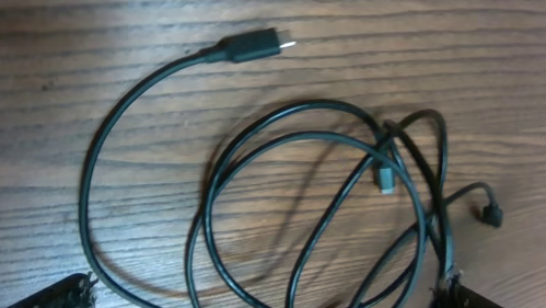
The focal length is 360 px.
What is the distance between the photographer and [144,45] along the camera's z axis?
0.505ft

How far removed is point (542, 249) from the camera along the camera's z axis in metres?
0.38

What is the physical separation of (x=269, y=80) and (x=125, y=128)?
74 mm

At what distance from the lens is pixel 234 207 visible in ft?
0.66

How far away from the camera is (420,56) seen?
0.22 m

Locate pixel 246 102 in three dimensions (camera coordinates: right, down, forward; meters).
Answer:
(-0.013, -0.026, 0.183)

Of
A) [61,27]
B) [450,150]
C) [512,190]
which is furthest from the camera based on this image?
[512,190]

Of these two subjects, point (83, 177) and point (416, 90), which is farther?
point (416, 90)

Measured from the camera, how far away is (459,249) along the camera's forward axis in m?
0.31

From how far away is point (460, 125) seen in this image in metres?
0.26

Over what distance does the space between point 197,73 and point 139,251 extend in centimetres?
9.6

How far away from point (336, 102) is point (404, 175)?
0.206 feet

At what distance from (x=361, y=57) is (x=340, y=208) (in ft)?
0.32

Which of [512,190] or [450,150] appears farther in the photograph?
[512,190]

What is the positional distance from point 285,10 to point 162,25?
59mm

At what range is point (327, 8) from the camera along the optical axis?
7.28 inches

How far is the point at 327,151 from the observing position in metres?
0.21

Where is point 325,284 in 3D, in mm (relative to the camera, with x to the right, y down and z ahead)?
(38, 94, 253)

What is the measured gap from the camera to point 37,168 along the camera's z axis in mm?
151

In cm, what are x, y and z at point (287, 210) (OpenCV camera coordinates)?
(0.9, 3.5, 21.6)

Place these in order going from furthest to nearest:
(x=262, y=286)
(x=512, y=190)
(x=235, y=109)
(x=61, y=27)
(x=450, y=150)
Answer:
(x=512, y=190)
(x=450, y=150)
(x=262, y=286)
(x=235, y=109)
(x=61, y=27)

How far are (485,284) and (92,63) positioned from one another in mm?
397

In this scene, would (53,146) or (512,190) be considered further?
(512,190)
